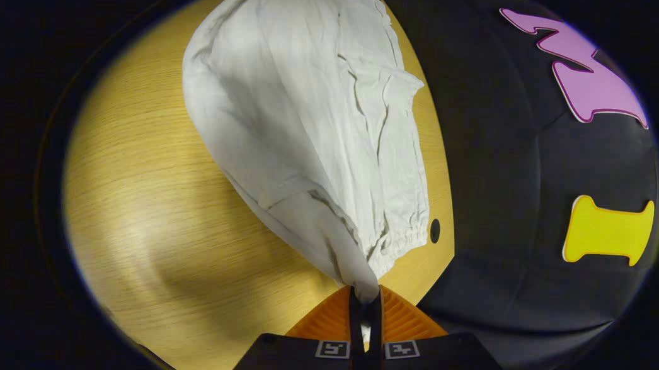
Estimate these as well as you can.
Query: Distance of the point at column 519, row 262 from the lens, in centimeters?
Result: Roughly 30.7 cm
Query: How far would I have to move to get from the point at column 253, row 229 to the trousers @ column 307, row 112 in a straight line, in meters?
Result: Roughly 0.128 m
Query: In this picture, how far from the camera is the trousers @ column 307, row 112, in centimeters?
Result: Roughly 18.1 cm
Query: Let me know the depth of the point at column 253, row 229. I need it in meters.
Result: Roughly 0.156 m
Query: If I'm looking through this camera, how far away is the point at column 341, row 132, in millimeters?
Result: Roughly 204 mm
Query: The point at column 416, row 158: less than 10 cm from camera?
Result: No
